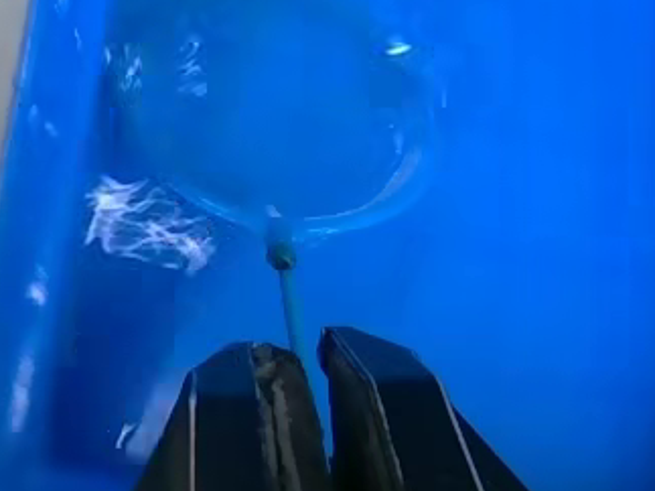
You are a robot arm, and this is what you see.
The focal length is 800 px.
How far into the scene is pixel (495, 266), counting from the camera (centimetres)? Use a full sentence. In camera coordinates, pixel (495, 266) has a depth of 20.7 centimetres.
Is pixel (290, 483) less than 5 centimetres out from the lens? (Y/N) N
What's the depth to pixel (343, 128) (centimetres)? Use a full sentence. The depth of pixel (343, 128) is 19.6 centimetres.
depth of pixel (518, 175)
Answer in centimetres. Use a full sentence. Pixel (518, 175) sits 21.4 centimetres from the camera.
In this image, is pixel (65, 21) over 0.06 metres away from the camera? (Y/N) Y
